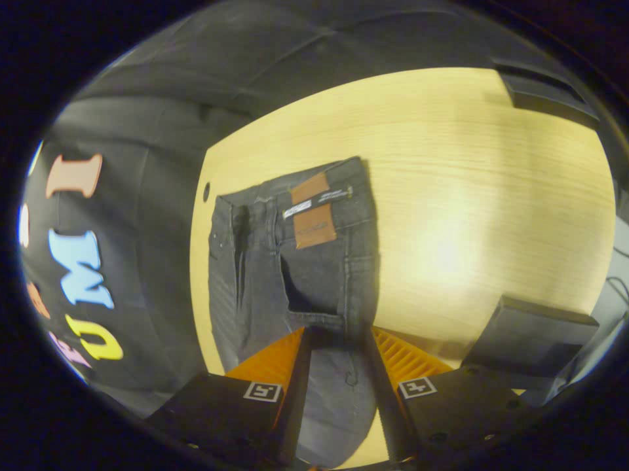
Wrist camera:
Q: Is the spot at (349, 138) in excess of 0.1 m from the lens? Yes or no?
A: Yes.
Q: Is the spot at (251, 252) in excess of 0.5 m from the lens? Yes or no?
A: No.
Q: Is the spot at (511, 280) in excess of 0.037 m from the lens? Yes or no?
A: Yes.
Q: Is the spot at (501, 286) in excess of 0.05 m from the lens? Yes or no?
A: Yes.
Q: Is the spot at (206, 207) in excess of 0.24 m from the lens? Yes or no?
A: Yes.
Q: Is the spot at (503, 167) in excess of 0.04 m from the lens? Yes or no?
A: Yes.
